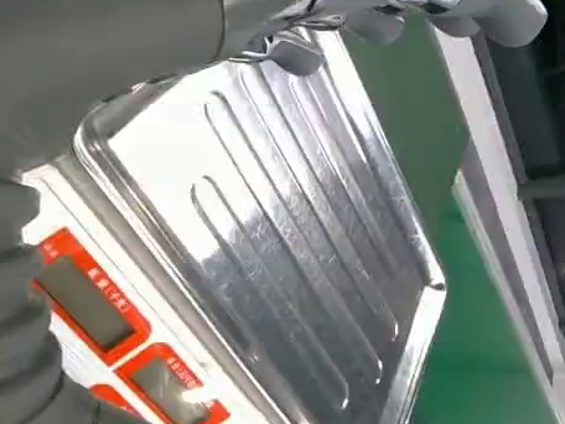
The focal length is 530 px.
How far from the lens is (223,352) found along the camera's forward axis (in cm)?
25.7

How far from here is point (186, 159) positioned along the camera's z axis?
25.8 cm

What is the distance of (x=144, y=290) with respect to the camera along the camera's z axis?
23.3 centimetres

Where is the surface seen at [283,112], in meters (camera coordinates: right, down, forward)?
(0.001, -0.061, 0.326)

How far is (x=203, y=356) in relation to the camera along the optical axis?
0.251 metres

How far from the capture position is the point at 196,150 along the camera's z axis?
264mm

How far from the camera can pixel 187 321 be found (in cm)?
24.4

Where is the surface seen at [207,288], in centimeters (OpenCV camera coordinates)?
(-3.5, 3.6, 25.4)

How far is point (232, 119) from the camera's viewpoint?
0.288 metres

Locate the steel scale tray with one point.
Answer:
[291, 248]

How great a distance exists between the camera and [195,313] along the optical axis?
0.246 m
